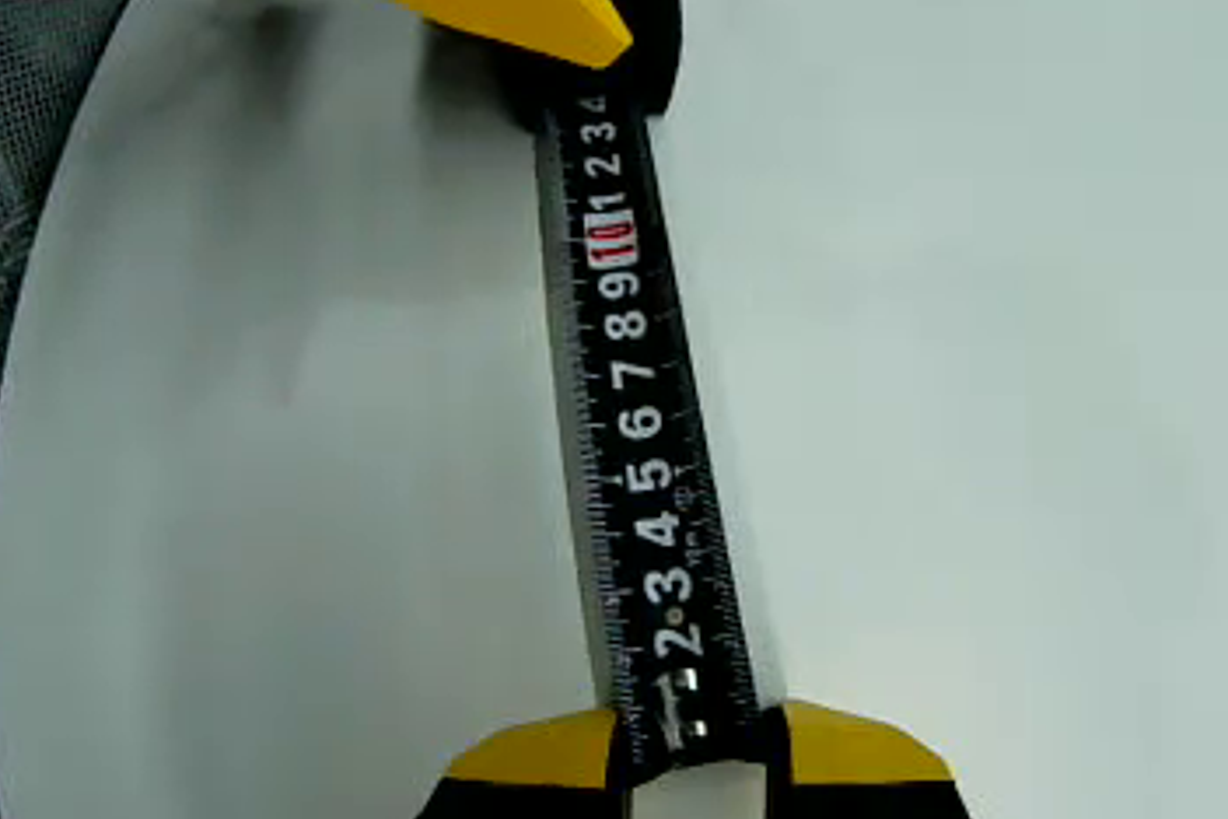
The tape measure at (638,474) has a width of 24mm.
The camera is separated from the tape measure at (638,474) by 123mm.
